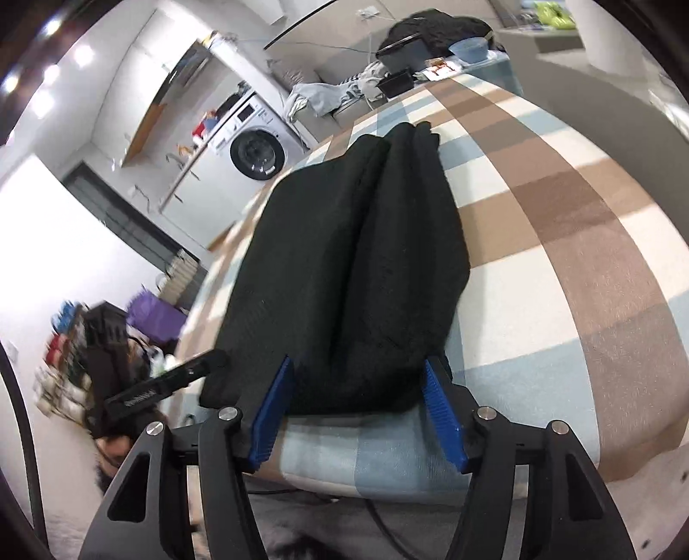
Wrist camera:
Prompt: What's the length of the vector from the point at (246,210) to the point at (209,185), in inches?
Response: about 97.9 inches

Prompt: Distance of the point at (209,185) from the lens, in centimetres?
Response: about 260.5 centimetres

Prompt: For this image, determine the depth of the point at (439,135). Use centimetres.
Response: about 30.0 centimetres

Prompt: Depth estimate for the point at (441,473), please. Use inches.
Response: about 4.3 inches

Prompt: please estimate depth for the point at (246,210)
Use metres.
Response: about 0.815 metres

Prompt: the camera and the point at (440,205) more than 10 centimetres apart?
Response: yep

